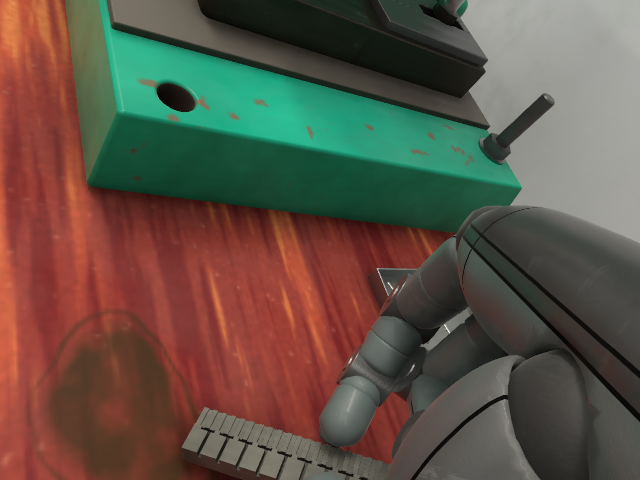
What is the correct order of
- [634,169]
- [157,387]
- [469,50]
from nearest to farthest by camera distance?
[157,387], [469,50], [634,169]

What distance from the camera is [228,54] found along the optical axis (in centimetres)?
25.8

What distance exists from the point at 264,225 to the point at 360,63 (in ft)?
0.398

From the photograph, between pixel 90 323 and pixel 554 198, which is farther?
pixel 554 198

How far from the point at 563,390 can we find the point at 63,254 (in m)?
0.188

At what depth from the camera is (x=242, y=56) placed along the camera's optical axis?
10.35 inches

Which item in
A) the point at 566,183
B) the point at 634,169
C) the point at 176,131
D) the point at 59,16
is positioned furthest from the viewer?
the point at 566,183

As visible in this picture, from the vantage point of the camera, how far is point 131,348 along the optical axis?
200mm

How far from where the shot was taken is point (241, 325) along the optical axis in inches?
9.18

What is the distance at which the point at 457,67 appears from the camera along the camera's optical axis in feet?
1.152

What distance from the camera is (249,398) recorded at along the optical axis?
0.705 ft

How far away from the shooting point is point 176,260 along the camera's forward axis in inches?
9.24

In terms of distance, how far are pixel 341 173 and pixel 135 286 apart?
0.394 feet

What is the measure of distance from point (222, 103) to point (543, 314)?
0.605ft

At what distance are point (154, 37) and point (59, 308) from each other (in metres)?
0.125

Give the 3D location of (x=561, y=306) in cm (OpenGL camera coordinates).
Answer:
(4.0, -1.1, -8.9)

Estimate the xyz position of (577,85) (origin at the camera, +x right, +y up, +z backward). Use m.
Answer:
(0.256, 0.154, -0.530)

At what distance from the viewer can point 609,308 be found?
8.1 cm

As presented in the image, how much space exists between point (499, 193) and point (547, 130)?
0.805 feet

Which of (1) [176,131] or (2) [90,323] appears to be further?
(1) [176,131]

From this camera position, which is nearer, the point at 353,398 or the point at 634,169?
the point at 353,398

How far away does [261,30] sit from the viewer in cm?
28.0

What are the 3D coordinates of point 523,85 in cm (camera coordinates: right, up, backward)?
(22.1, 16.8, -57.8)
